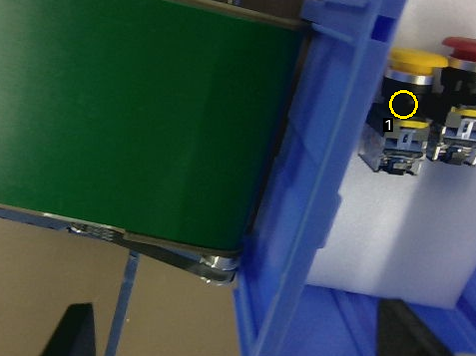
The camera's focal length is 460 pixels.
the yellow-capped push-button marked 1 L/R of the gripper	right
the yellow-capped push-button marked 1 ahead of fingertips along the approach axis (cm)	14
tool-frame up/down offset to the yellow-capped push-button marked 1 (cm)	up by 7
